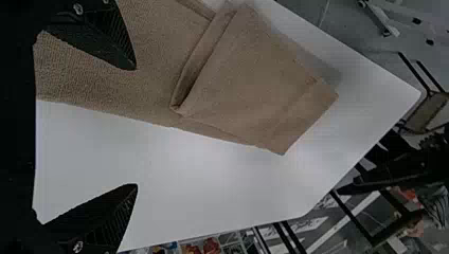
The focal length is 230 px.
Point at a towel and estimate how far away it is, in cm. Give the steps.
Location: (248, 91)
Edge pixels: (218, 129), (288, 41)
Apparent size = sqrt((288 - 218)^2 + (129 - 41)^2) = 112 px
Real size: about 17.8 cm
Distance from the camera = focal length * real size / apparent size = 230 * 17.8 / 112 = 36.6 cm
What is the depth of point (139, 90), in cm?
29.0
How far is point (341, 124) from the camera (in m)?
0.574
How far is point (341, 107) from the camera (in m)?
0.527
